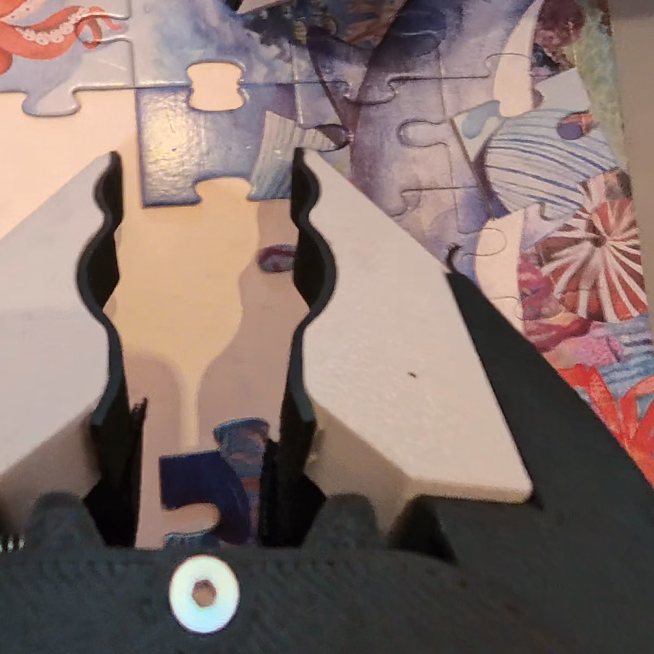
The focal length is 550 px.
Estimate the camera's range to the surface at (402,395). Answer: roughly 7.9 cm
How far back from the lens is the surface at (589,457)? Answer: roughly 7.7 cm
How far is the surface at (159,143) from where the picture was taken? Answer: roughly 14.2 cm
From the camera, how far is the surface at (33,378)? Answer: roughly 7.0 cm
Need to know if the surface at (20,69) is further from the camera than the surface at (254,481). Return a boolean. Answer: false
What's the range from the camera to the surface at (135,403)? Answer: roughly 14.8 cm
